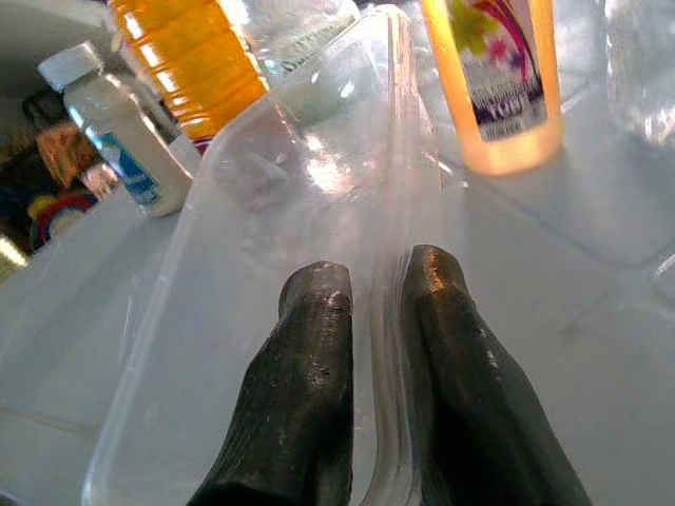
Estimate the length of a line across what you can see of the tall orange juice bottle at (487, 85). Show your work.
Physical size ≈ 4.8 cm
Opposite edges: (444, 89), (556, 79)
Size in pixels = √((556 - 444)² + (89 - 79)²) = 112 px
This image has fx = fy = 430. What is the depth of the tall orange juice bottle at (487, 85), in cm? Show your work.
Distance from the camera = focal length × physical size / size in pixels = 430 × 4.8 / 112 = 18.4 cm
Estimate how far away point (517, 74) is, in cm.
18.1
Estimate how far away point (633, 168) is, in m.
0.184
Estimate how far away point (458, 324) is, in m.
0.069
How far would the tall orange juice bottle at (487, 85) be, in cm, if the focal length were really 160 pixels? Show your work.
Distance from the camera = focal length × physical size / size in pixels = 160 × 4.8 / 112 = 6.9 cm
